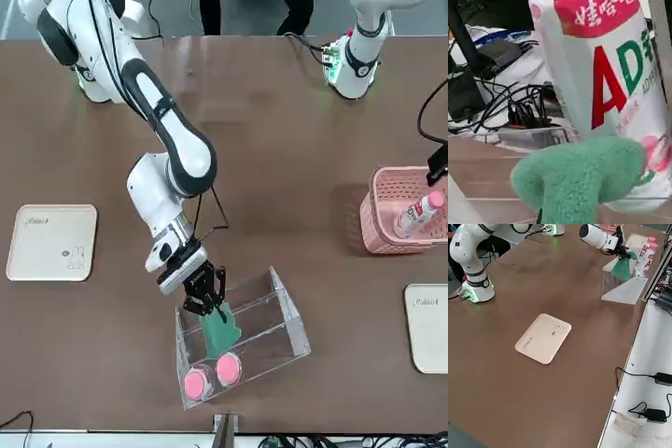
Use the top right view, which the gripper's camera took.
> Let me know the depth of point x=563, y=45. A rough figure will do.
~16 centimetres
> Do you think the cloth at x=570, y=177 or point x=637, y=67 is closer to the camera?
The cloth at x=570, y=177
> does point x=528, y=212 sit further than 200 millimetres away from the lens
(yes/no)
Yes
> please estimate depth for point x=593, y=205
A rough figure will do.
~13 centimetres
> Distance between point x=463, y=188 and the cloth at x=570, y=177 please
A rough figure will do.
~27 centimetres
